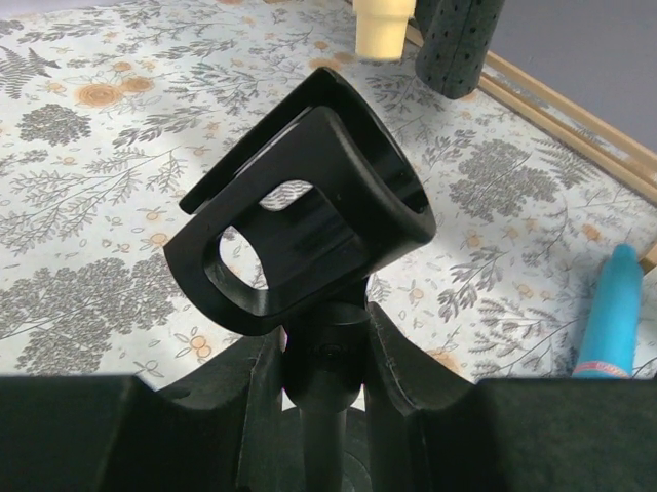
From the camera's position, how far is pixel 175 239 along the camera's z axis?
0.086 metres

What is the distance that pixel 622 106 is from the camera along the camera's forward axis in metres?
0.585

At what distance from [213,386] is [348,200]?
0.130 ft

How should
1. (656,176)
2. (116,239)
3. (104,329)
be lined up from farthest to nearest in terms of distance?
(656,176) > (116,239) > (104,329)

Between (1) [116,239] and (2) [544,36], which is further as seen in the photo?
(2) [544,36]

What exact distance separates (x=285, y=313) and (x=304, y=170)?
32 millimetres

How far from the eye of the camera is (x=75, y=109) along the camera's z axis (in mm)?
419

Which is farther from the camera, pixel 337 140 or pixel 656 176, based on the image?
pixel 656 176

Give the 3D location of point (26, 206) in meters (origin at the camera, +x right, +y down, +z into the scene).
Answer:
(-0.231, -0.030, 0.337)

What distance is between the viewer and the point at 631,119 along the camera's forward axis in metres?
0.585

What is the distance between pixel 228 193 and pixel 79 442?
54 mm

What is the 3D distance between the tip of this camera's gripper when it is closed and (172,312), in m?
0.188

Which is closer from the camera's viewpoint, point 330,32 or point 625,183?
point 625,183

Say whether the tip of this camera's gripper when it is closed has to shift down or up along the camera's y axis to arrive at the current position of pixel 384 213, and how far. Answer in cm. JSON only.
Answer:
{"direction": "up", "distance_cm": 2.5}

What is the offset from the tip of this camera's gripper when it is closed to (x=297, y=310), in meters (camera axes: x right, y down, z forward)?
(-0.006, -0.007, -0.059)

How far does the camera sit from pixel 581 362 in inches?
12.00

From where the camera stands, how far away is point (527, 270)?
0.389 metres

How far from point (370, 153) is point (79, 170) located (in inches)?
14.00

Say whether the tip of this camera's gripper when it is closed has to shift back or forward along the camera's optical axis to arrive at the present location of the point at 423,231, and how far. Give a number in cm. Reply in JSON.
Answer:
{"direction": "back", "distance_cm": 7.2}

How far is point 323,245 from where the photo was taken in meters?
0.082

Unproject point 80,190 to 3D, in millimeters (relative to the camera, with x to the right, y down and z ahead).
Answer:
(-200, -45, 357)

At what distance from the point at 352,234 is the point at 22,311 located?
0.292 metres

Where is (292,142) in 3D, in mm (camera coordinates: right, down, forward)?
(-6, -17, 72)

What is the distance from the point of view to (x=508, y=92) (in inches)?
22.36

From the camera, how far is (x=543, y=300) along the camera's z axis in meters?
0.368

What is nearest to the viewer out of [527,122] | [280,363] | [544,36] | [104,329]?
[280,363]

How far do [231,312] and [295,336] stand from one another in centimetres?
2.8
